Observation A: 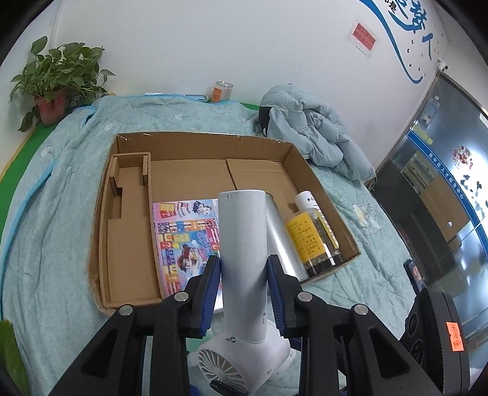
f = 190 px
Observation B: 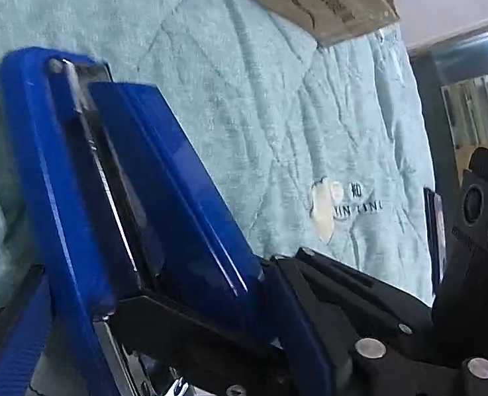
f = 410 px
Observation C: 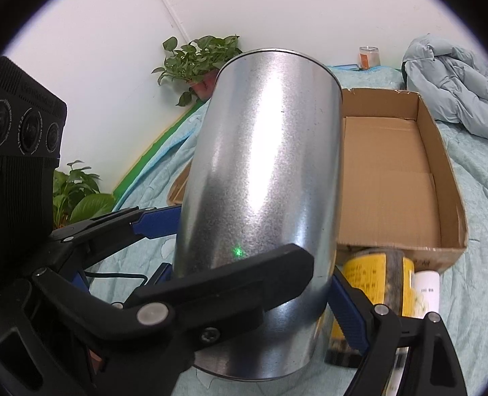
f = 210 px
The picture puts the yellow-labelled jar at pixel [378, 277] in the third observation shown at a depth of 5.5 in.
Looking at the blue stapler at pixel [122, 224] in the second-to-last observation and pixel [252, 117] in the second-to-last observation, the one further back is pixel [252, 117] in the second-to-last observation.
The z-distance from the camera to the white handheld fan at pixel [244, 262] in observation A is 4.2 in.
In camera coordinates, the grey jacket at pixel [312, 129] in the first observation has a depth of 23.5 in.
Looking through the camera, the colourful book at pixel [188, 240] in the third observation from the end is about 10.8 in away.
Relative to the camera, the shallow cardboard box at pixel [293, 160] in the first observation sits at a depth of 19.7 in.
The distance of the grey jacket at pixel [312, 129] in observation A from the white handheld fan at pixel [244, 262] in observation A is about 23.9 in.
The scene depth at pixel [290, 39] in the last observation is 28.5 in.
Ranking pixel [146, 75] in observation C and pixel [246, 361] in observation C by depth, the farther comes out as pixel [146, 75] in observation C.
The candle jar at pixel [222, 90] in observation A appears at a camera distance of 30.0 in.
